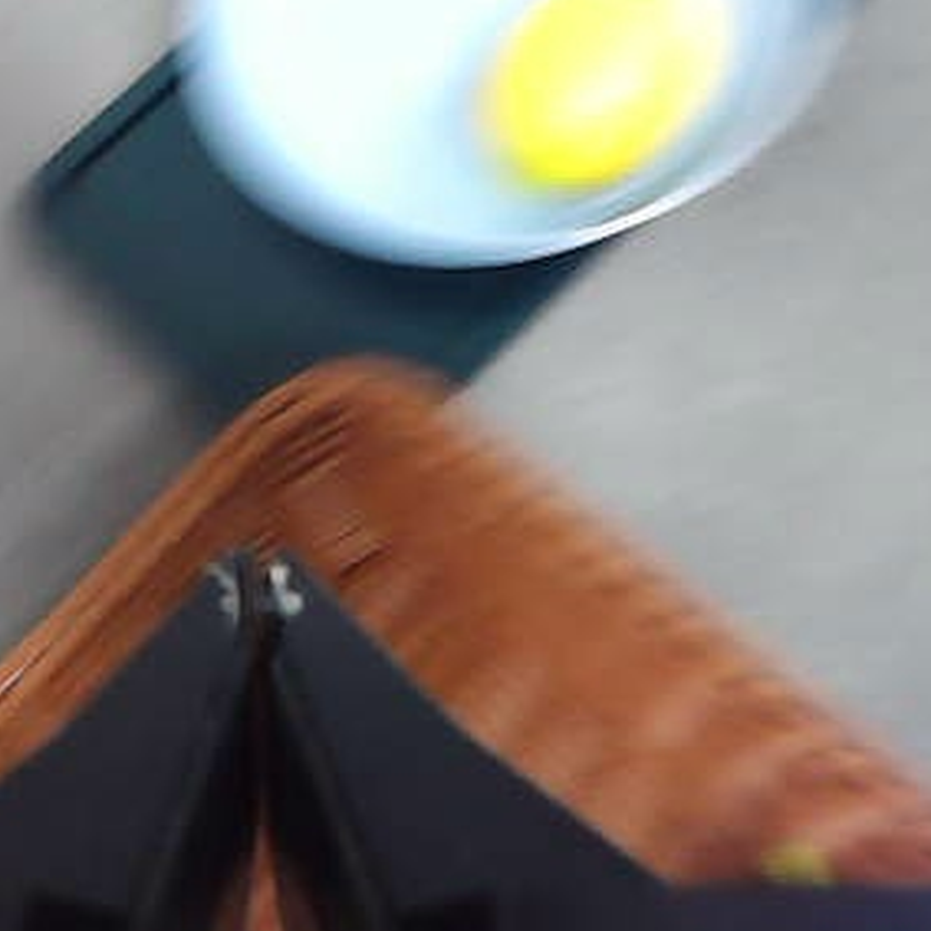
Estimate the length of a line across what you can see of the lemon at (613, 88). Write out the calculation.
True span ≈ 6.0 cm
Edges: (532, 7), (669, 144)
Span in the image = √((669 - 532)² + (144 - 7)²) = 194 px
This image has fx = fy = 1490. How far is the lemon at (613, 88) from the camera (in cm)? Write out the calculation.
Depth = focal length · true span / span in the image = 1490 · 6.0 / 194 = 46.1 cm
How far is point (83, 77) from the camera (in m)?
0.556
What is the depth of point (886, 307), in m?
0.449
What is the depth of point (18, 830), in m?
0.085
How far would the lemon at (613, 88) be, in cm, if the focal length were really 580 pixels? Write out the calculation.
Depth = focal length · true span / span in the image = 580 · 6.0 / 194 = 17.9 cm
